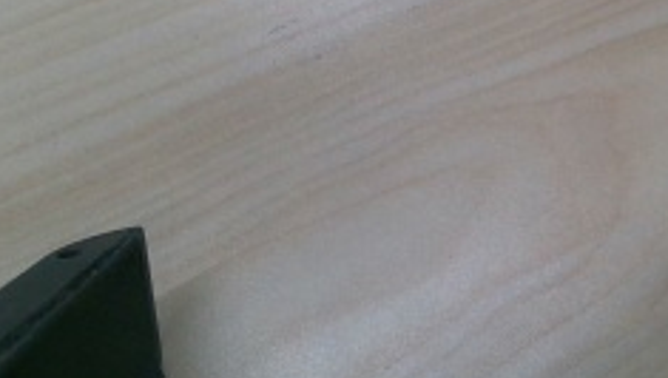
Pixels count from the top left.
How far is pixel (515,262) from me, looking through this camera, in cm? 13.1 cm
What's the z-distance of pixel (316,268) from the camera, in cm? 13.4 cm
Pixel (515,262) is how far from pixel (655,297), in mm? 31 mm
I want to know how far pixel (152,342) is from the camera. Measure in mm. 92 mm
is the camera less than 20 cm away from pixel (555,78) yep
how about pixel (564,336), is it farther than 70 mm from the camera yep
